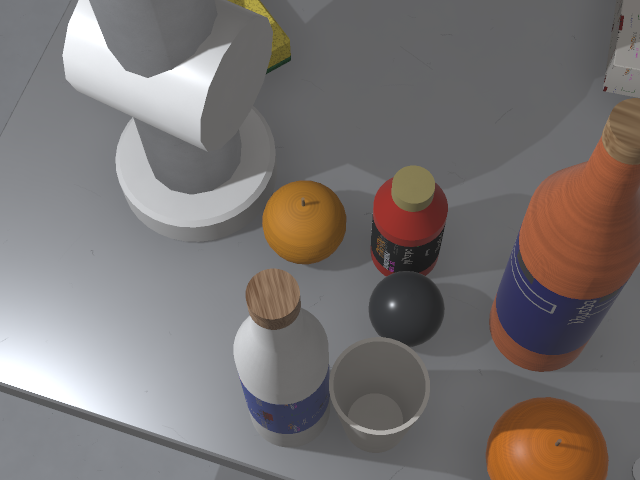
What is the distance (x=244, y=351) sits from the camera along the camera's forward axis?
64.9 cm

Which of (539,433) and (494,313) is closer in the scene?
(539,433)

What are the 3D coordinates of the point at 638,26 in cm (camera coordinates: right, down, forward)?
(26.4, -17.7, 88.5)

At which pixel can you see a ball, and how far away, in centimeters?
(406, 308), 76.9 centimeters

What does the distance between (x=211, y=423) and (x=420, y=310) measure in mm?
177

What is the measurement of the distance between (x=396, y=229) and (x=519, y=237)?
0.107 m

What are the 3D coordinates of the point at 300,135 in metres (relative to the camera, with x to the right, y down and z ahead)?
(-0.016, -0.087, 0.893)

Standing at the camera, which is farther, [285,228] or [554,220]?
[285,228]

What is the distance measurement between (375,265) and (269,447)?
16.5 centimetres

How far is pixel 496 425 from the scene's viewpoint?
0.739 meters

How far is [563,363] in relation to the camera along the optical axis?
79.4 centimetres

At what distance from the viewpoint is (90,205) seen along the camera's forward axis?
2.851 ft

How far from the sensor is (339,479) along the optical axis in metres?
0.774

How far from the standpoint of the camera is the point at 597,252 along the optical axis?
0.622m

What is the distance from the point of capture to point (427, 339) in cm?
78.7

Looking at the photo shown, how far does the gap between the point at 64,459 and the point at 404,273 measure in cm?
106.3

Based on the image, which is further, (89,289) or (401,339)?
(89,289)

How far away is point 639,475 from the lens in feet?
2.521

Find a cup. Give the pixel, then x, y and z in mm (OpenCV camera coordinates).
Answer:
(378, 392), at (44, 113, 794)
